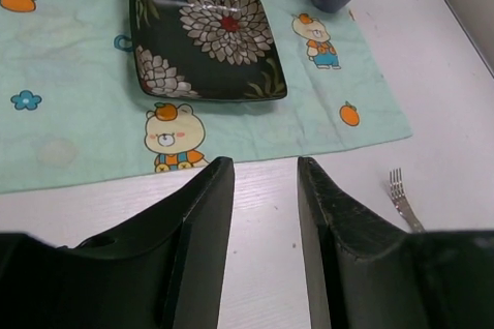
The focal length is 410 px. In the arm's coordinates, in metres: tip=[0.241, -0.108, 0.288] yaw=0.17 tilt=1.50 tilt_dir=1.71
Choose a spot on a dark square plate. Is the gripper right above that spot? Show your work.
Dark square plate: pixel (204, 40)
Going straight down, the gripper lands at: (150, 301)
Error right in the picture: about 0.015 m
Error up in the picture: about 0.325 m
Picture right, in the arm's axes = (cos(yaw), sin(yaw)) = (cos(0.17), sin(0.17)) = (0.986, 0.169)
Picture up, in the arm's axes = (-sin(yaw), cos(yaw)) = (-0.169, 0.986)
Move = error right * picture right + error up * picture up = 0.015 * (0.986, 0.169) + 0.325 * (-0.169, 0.986) = (-0.040, 0.323) m
New position = tip + move = (0.241, -0.108) + (-0.040, 0.323) = (0.201, 0.215) m
Length of the move = sqrt((-0.040)^2 + 0.323^2) = 0.325 m
Lined up (within 0.02 m)? 0.325 >= 0.02, so no
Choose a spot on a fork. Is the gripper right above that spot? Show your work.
Fork: pixel (398, 197)
Going straight down, the gripper lands at: (150, 301)
Error right in the picture: about 0.306 m
Error up in the picture: about 0.151 m
Picture right, in the arm's axes = (cos(yaw), sin(yaw)) = (cos(0.17), sin(0.17)) = (0.986, 0.169)
Picture up, in the arm's axes = (-sin(yaw), cos(yaw)) = (-0.169, 0.986)
Move = error right * picture right + error up * picture up = 0.306 * (0.986, 0.169) + 0.151 * (-0.169, 0.986) = (0.276, 0.201) m
New position = tip + move = (0.241, -0.108) + (0.276, 0.201) = (0.517, 0.093) m
Length of the move = sqrt(0.276^2 + 0.201^2) = 0.341 m
Lined up (within 0.02 m)? 0.341 >= 0.02, so no
